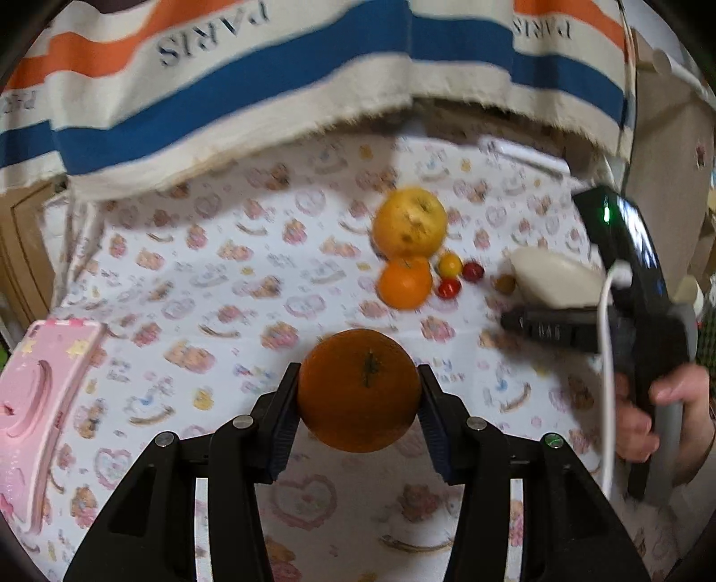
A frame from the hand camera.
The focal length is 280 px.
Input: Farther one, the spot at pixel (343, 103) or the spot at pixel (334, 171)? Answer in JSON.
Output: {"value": "spot at pixel (334, 171)"}
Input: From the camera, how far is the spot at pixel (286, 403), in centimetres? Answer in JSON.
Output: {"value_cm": 9.0}
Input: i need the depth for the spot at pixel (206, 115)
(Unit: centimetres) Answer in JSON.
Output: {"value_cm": 19.4}
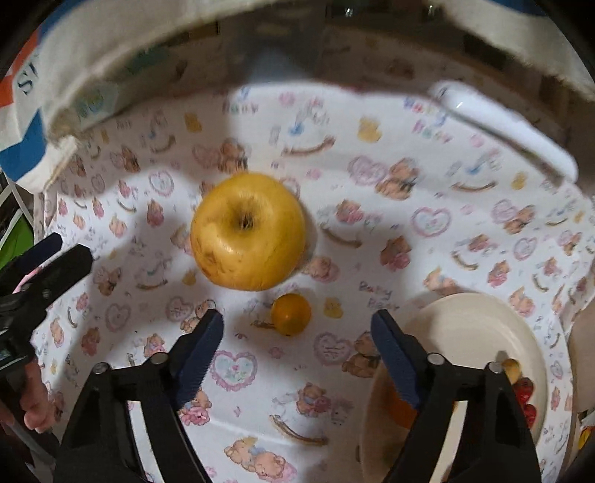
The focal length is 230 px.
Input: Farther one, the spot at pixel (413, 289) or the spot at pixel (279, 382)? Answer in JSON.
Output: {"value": "spot at pixel (413, 289)"}
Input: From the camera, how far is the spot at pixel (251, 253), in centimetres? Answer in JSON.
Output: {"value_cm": 13.7}
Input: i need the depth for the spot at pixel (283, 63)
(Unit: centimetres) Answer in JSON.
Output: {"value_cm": 11.9}
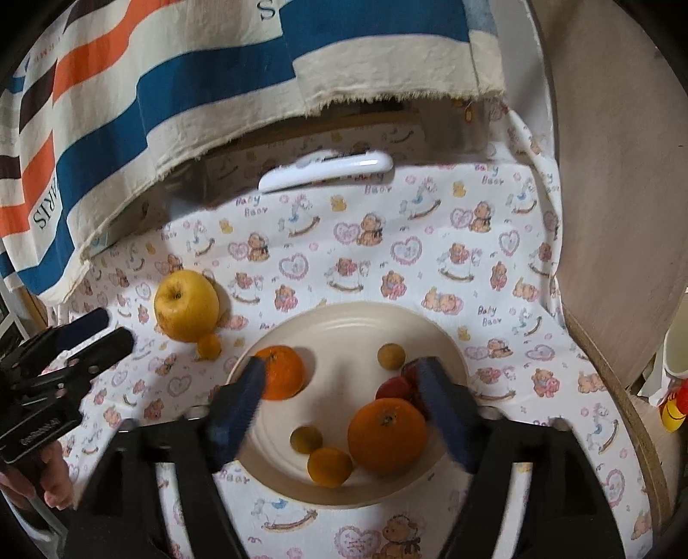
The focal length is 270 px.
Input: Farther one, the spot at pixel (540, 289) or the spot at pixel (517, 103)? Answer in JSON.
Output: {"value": "spot at pixel (540, 289)"}
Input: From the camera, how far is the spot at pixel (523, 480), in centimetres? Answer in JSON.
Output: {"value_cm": 11.7}
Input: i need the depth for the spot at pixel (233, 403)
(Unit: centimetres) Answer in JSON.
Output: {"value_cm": 7.6}
